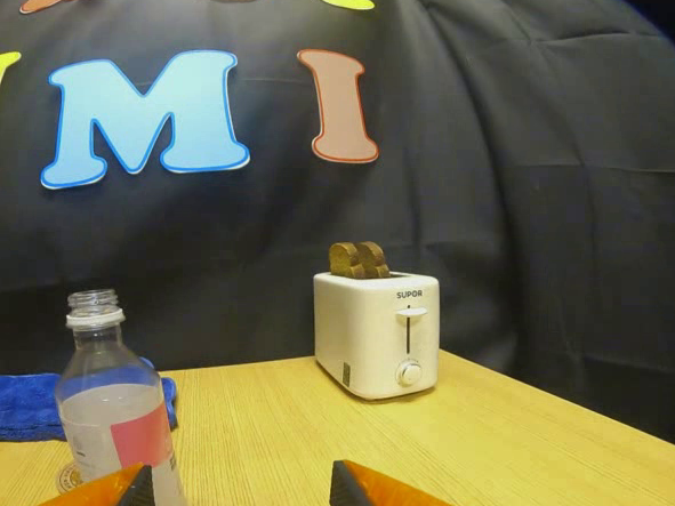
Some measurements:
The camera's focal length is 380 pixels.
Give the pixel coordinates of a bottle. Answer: 118,419
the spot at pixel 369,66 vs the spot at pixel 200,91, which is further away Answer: The spot at pixel 369,66.
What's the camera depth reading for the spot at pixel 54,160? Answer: About 45.3 cm.
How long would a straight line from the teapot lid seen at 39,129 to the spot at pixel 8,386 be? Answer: I can't find the teapot lid in this picture.
